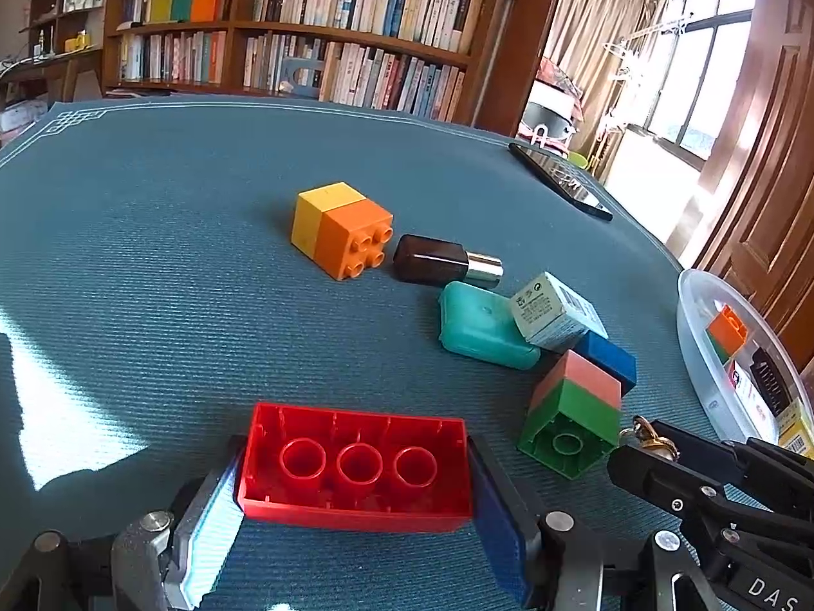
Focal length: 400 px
i need the depth for the orange-and-yellow brick at 340,229
1) 8 cm
2) 2 cm
3) 18 cm
4) 4 cm
3) 18 cm

To pick up the orange-and-yellow brick at 340,229, how wide is it across?
1) 3 cm
2) 5 cm
2) 5 cm

How far does the camera sit from the teal case?
1) 36 cm
2) 76 cm
3) 162 cm
4) 17 cm
4) 17 cm

What is the true 3D distance from the orange-and-yellow brick at 340,229 to the teal case at 479,328?
1) 28 cm
2) 15 cm
3) 8 cm
3) 8 cm

Guess how far the white barcode box at 554,316 is from the lens.
1) 4 cm
2) 15 cm
3) 8 cm
2) 15 cm

